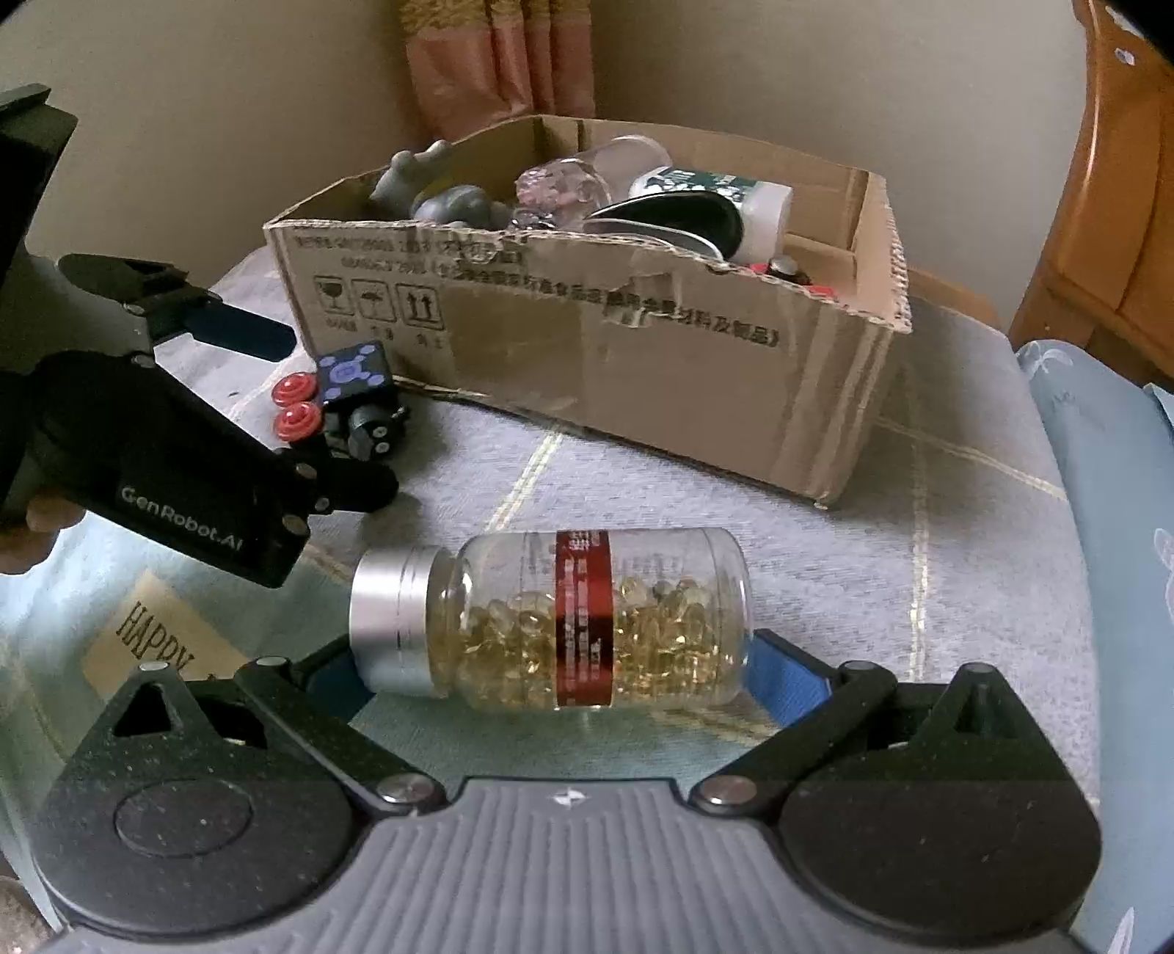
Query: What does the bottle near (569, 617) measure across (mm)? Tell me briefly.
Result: Around 38 mm across.
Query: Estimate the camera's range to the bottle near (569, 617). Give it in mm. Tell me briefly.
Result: 109 mm from the camera.
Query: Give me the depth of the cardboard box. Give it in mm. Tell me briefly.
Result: The depth is 159 mm.
